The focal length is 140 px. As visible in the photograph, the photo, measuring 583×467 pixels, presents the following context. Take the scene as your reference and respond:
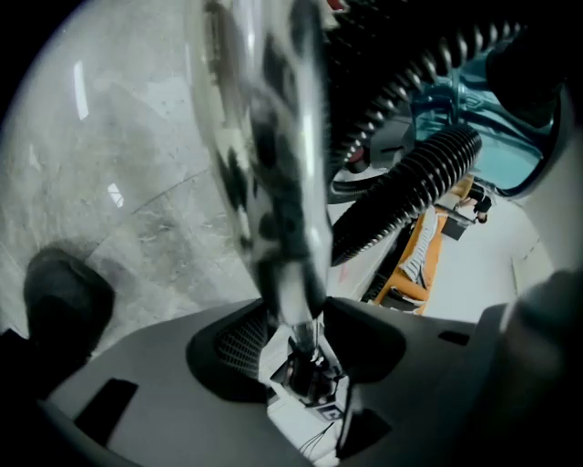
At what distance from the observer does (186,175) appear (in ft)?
0.382

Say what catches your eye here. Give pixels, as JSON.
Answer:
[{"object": "black ribbed hose", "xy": [410, 182]}, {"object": "teal vacuum cleaner", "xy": [473, 128]}]

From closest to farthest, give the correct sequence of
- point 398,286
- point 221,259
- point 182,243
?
point 182,243
point 221,259
point 398,286

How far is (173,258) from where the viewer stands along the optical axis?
5.36 inches

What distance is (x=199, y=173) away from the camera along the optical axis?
0.408 feet

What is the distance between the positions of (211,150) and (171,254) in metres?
0.129

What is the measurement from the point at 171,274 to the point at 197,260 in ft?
0.129

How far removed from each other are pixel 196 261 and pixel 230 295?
93mm

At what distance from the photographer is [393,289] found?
105.0cm

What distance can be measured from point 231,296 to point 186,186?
7.55 inches

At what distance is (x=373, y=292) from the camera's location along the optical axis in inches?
60.07

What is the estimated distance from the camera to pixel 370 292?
155.6 cm

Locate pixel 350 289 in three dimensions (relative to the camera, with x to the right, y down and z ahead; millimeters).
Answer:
(377, 383, 840)

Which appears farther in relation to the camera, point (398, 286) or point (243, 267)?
point (398, 286)

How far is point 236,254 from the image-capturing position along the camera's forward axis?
0.196 meters

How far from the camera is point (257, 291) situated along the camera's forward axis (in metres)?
0.258

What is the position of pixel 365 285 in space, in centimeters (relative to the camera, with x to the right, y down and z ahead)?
(74.2, 54.5, 127.2)

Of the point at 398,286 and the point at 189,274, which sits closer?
the point at 189,274
